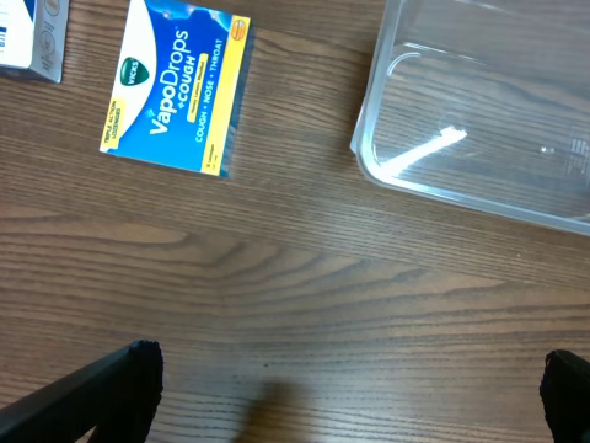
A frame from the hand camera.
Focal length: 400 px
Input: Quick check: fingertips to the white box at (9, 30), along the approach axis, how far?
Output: Approx. 20.9 cm.
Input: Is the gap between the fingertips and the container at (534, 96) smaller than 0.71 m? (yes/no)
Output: Yes
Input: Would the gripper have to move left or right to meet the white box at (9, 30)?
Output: Easy: left.
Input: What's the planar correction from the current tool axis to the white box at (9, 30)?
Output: The gripper should go 21.7 cm to the left and 7.1 cm up.
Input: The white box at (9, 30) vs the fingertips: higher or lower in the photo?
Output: The white box at (9, 30) is higher in the photo.
